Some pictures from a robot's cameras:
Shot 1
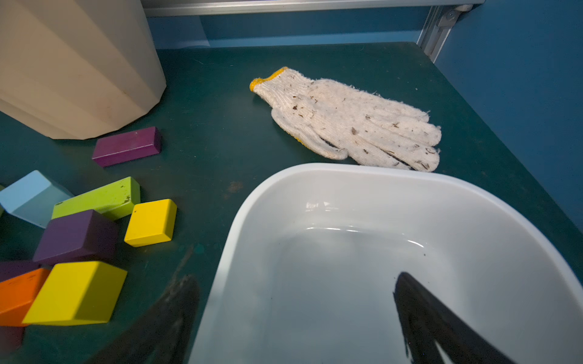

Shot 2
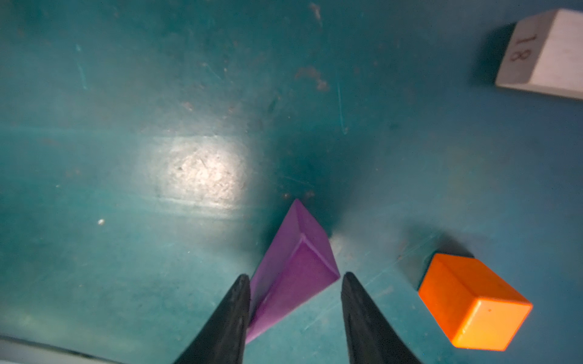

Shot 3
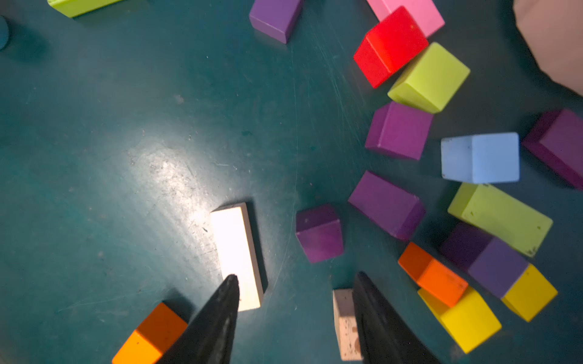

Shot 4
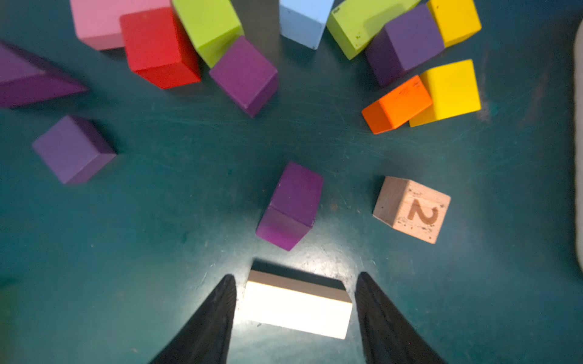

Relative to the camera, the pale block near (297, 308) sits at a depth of 14.1 centimeters.
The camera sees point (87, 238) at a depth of 14.6 centimeters.
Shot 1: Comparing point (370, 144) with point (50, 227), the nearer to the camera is point (50, 227).
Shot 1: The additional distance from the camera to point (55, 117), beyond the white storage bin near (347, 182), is 7.2 centimeters.
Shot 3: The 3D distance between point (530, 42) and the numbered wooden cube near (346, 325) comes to 23.2 centimeters.
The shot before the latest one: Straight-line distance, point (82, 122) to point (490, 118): 33.0 centimeters.
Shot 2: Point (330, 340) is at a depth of 13.5 centimeters.
